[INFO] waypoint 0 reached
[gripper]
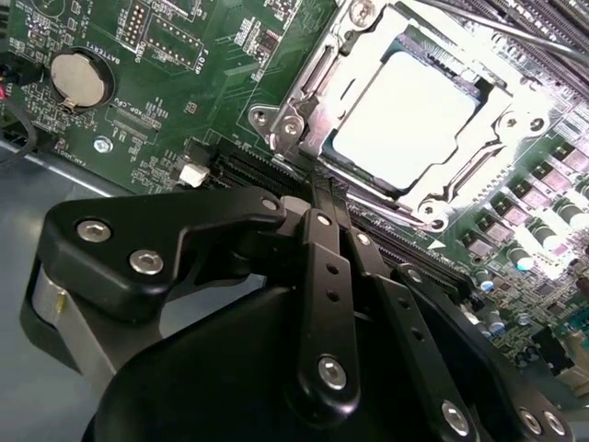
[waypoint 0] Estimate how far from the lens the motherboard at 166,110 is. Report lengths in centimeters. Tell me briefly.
Roughly 15 centimeters from the viewpoint.
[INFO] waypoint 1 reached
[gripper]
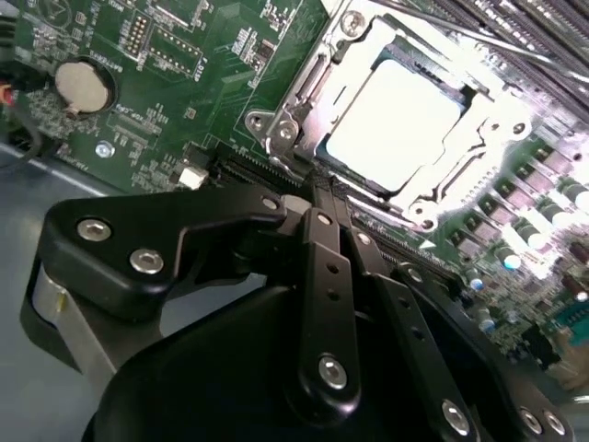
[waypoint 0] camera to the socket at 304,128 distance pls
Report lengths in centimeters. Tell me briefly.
Somewhere near 14 centimeters.
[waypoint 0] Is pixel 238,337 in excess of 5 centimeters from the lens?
Yes
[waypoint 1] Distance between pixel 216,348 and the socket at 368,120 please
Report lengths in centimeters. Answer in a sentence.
That's roughly 11 centimeters.
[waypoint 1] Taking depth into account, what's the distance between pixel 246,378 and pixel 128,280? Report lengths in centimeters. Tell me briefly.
Just about 3 centimeters.
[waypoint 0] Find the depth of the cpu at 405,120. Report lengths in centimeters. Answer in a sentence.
It's 14 centimeters away.
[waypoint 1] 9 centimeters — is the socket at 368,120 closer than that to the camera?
No
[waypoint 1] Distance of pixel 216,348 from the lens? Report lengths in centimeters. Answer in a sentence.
Its depth is about 7 centimeters.
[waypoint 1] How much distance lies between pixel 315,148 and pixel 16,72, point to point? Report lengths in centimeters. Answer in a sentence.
I'd say 12 centimeters.
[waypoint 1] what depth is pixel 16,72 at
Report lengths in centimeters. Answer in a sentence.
I'd estimate 14 centimeters.
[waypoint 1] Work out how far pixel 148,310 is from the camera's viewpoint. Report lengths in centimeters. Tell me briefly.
Looks like 7 centimeters.
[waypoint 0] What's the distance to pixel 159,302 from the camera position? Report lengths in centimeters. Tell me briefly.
Close to 7 centimeters.
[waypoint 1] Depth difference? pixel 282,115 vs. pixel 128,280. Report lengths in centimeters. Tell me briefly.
8 centimeters more distance.
